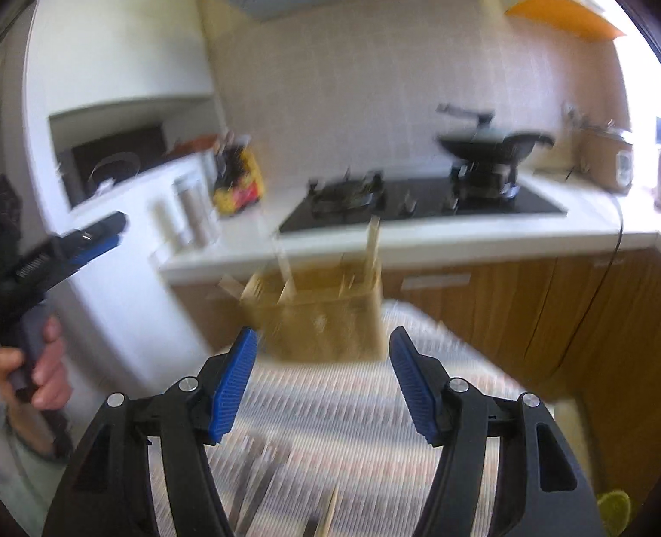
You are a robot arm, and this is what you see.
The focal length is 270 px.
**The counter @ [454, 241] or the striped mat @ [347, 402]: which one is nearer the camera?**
striped mat

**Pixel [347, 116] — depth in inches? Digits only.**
34.4

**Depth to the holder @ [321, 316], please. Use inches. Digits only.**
13.3

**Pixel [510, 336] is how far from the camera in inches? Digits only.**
22.1

